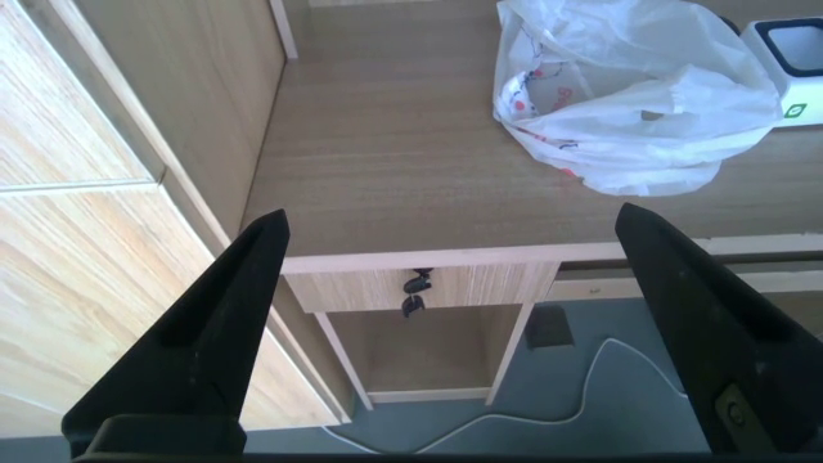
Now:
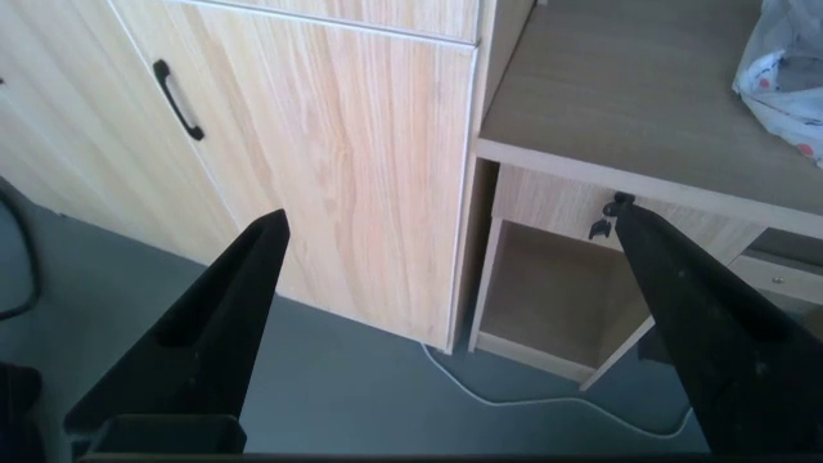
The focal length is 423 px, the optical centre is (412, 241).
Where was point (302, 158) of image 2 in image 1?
[45, 326]
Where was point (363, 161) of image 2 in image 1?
[121, 311]
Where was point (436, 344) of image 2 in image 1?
[327, 422]
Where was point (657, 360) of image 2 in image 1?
[548, 345]
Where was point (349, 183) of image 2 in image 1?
[122, 333]
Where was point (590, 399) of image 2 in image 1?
[498, 411]
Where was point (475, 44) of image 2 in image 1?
[155, 180]
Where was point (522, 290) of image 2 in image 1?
[400, 330]
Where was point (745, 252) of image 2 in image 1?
[556, 279]
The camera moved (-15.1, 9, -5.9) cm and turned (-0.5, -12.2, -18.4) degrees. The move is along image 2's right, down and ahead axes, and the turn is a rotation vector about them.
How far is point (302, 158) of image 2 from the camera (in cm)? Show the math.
In image 1: (45, 326)
Lens distortion: small
Without the rotation = (45, 326) rotated by (0.5, 12.2, 18.4) degrees = (173, 220)
Disparity in x = 173 − 302 = -129 px
Pixels from centre = 173 − 412 = -239 px
Depth = (focal length × move right − pixels from centre × move ahead) / disparity = (423 × (-15.1) − (-239) × (-5.9)) / (-129) = (-6387.3 − 1410.1) / (-129) = -7797.4 / (-129) = 60.4 cm
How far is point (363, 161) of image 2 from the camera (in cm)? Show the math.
In image 1: (121, 311)
Lens distortion: small
Without the rotation = (121, 311) rotated by (0.5, 12.2, 18.4) degrees = (232, 228)
Disparity in x = 232 − 363 = -131 px
Pixels from centre = 232 − 412 = -180 px
Depth = (focal length × move right − pixels from centre × move ahead) / disparity = (423 × (-15.1) − (-180) × (-5.9)) / (-131) = (-6387.3 − 1062) / (-131) = -7449.3 / (-131) = 56.9 cm
